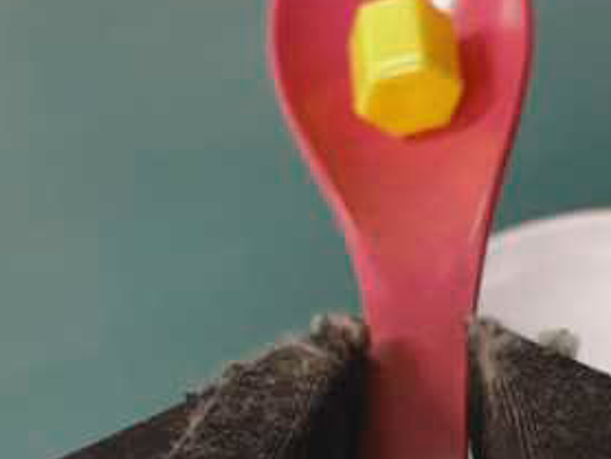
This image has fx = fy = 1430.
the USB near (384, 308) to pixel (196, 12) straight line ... Not in frame
lens-to-light block distance ... 6.7 inches
